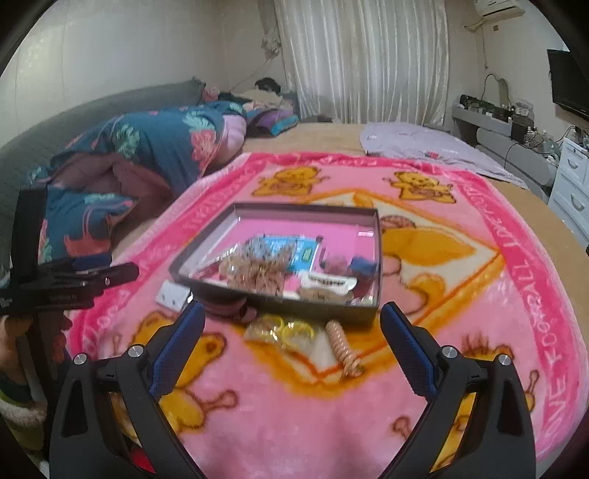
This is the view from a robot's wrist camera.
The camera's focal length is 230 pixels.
The blue card at [294, 248] lies at roughly 0.33 meters from the camera.
Of the two, the spot at [166, 83] and the spot at [460, 127], the farther is the spot at [460, 127].
Checking the spot at [213, 82] against the spot at [360, 251], the one with less depth is the spot at [360, 251].
